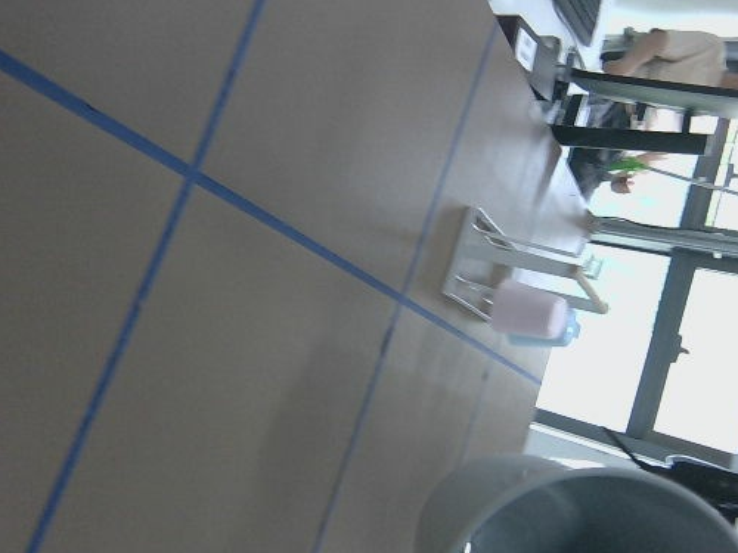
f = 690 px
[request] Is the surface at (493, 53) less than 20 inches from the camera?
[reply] no
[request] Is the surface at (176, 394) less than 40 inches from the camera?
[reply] yes
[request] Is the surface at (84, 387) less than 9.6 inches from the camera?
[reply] no
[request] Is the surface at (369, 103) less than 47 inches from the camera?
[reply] yes
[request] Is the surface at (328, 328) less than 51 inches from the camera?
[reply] yes
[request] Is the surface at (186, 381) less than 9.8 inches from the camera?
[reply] no
